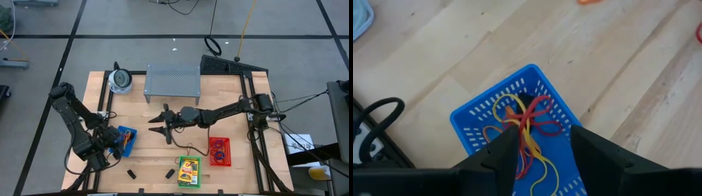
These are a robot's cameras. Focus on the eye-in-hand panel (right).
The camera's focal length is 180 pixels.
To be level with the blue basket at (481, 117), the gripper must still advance 4.3 in.
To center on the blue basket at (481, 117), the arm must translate left.
